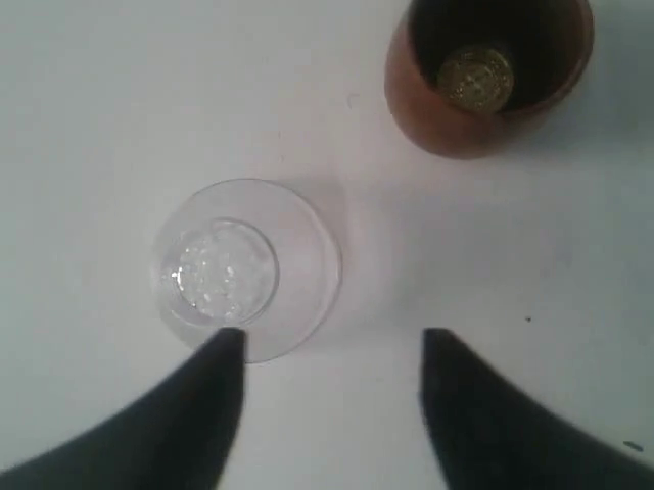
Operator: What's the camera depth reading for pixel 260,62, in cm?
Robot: 27.3 centimetres
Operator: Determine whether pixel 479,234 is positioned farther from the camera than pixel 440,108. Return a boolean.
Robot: true
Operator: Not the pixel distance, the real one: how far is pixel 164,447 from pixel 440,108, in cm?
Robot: 14.9 centimetres
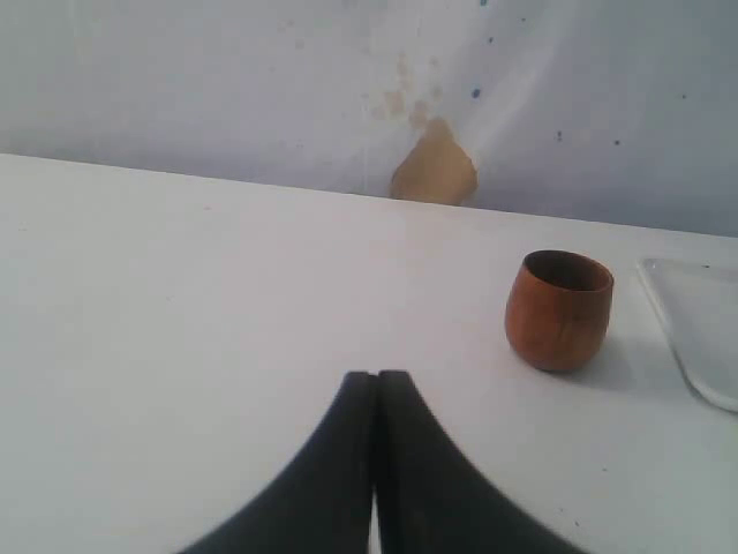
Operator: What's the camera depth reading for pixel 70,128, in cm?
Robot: 65.1 centimetres
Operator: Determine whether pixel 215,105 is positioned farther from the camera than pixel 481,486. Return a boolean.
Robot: true
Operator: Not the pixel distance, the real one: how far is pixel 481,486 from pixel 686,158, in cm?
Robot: 61.0 centimetres
